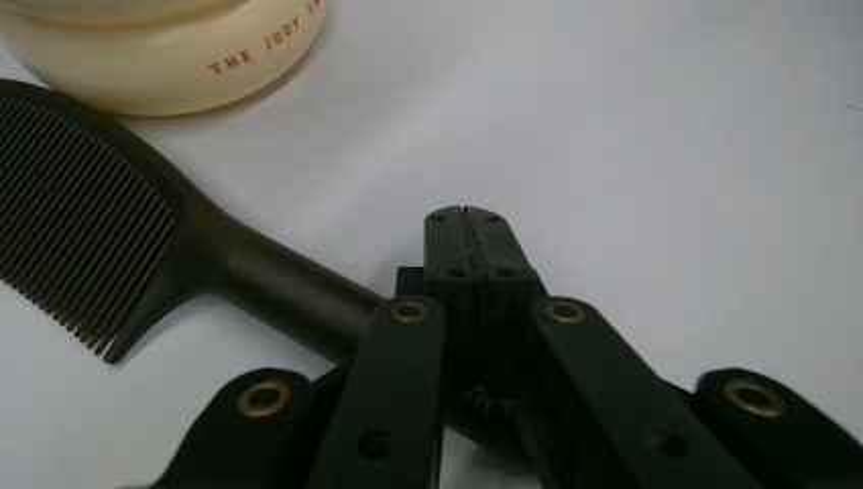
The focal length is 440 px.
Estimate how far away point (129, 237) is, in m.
0.112
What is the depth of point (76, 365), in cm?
10.6
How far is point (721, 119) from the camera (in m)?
0.151
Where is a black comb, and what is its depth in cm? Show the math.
Pixel: (121, 243)
Edges: (90, 347), (194, 188)
Apparent size = √((194 − 90)² + (347 − 188)²) = 190 px
Physical size ≈ 4.6 cm
Depth = focal length × physical size / apparent size = 440 × 4.6 / 190 = 10.7 cm
